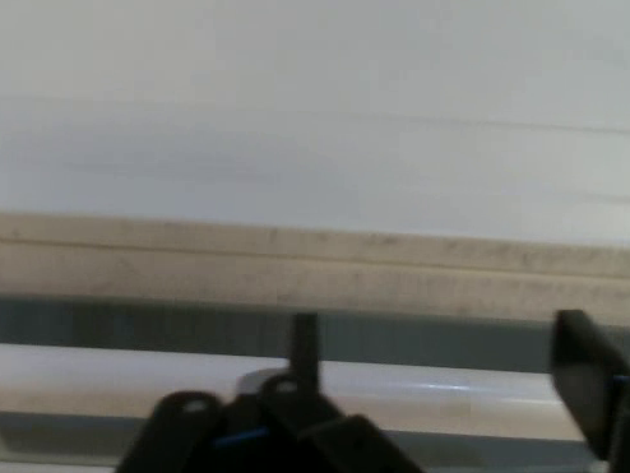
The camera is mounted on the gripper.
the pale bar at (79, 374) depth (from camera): 25.0cm
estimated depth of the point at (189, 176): 27.6cm
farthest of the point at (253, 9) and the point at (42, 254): the point at (253, 9)
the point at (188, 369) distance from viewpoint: 25.3cm
